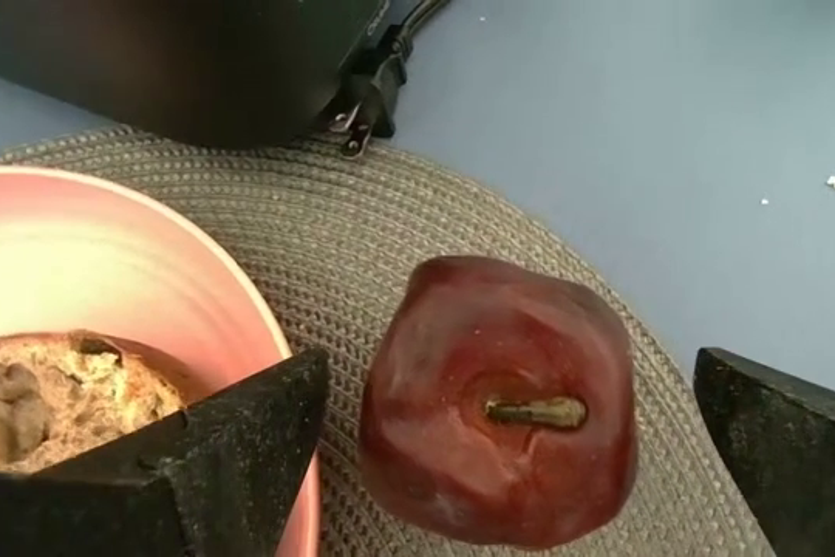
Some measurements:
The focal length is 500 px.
Give the straight-line distance between the pink plate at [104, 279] and the tool tip. Reply in plain English.
It measures 13.8 centimetres.
L/R offset to the dark red fruit from the tips? Reply in plain English.
It's 0.4 centimetres left.
